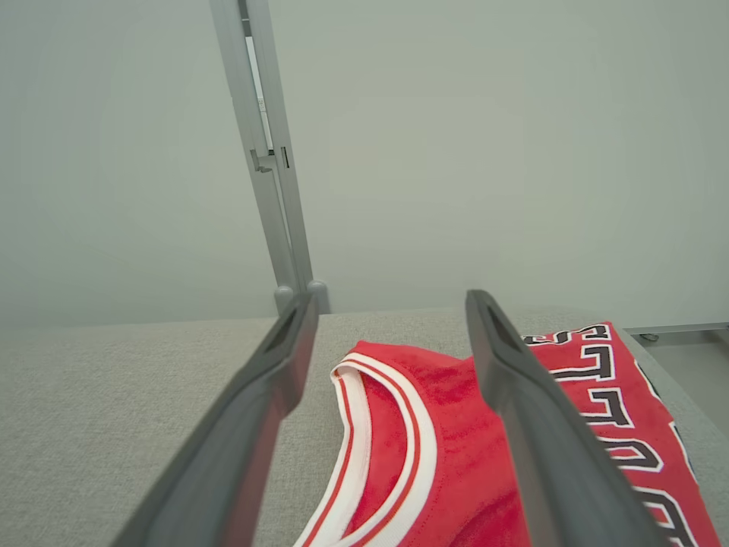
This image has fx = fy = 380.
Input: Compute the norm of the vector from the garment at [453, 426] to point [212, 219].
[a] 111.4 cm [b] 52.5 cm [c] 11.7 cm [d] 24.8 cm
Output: b
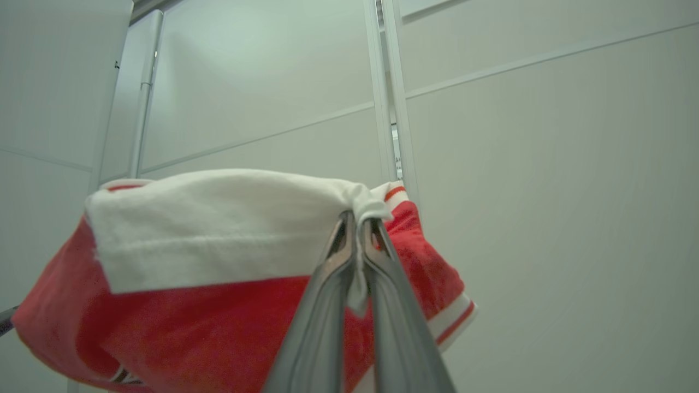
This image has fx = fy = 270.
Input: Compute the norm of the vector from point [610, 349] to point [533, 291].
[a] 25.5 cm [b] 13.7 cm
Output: b
